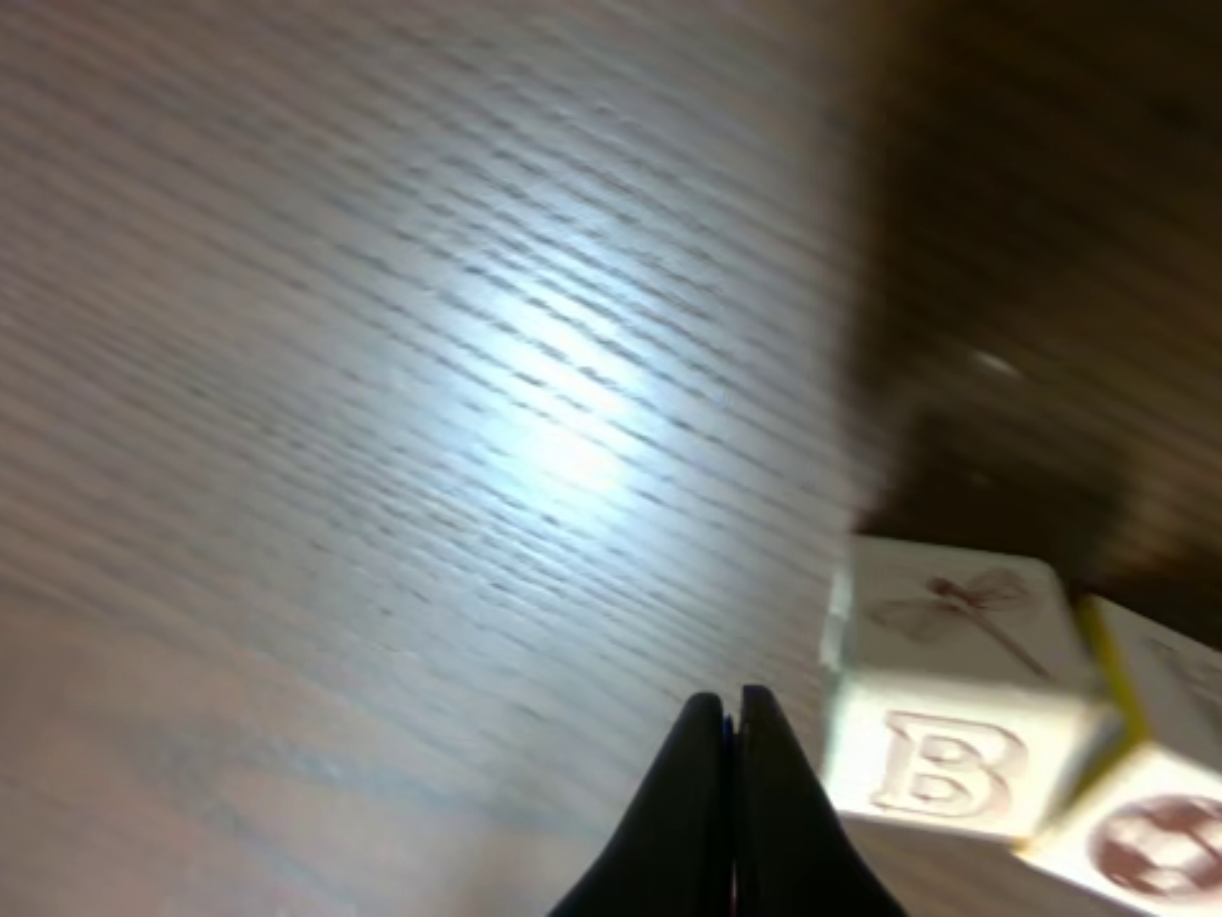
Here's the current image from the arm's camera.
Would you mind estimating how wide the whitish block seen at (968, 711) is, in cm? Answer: 3.4 cm
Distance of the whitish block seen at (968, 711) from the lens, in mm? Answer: 103 mm
